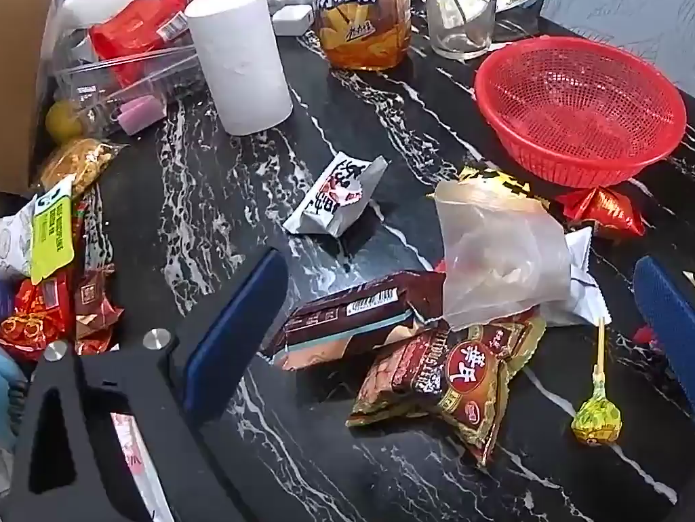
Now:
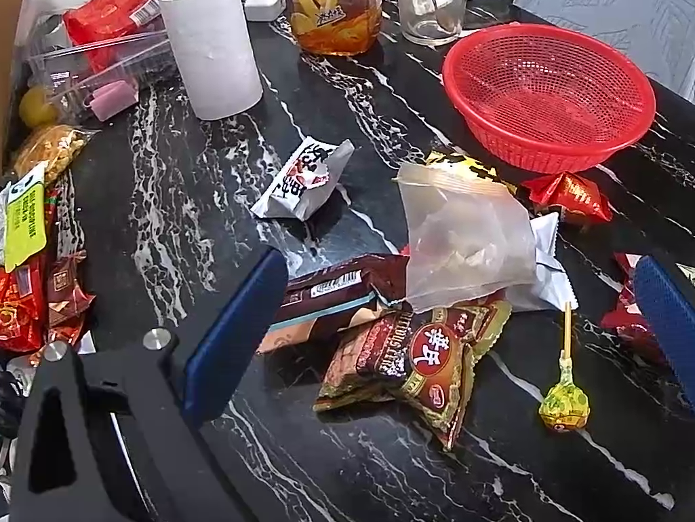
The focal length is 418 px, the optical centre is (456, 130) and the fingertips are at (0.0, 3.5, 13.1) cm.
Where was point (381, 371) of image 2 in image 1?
[417, 388]
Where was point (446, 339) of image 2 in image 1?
[482, 356]
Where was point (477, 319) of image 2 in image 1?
[513, 335]
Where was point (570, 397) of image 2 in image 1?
[603, 411]
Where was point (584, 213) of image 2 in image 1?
[617, 227]
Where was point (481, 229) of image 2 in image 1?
[517, 246]
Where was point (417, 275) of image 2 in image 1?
[454, 294]
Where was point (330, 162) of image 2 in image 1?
[363, 179]
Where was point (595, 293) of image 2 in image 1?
[628, 307]
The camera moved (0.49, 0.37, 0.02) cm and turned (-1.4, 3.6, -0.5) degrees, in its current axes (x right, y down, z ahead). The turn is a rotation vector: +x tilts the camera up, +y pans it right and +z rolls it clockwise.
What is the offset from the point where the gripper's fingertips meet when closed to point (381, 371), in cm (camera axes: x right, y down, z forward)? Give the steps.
In image 1: (417, 388)
Lens distortion: too large to triangulate
Depth ≈ 15.8 cm
Right of the camera ≈ -3.3 cm
Down from the camera ≈ 10.5 cm
From the fingertips = (right, down, depth) - fingertips = (-3.3, 10.5, 15.8) - (0.0, 3.5, 13.1) = (-3.3, 7.0, 2.7) cm
Between the fingers? no
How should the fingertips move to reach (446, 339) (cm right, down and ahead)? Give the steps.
In image 1: (482, 356)
Lens distortion: too large to triangulate
Depth ≈ 17.8 cm
Right of the camera ≈ -0.5 cm
Down from the camera ≈ 9.7 cm
From the fingertips = (right, down, depth) - fingertips = (-0.5, 9.7, 17.8) - (0.0, 3.5, 13.1) = (-0.5, 6.2, 4.7) cm
Between the fingers? no
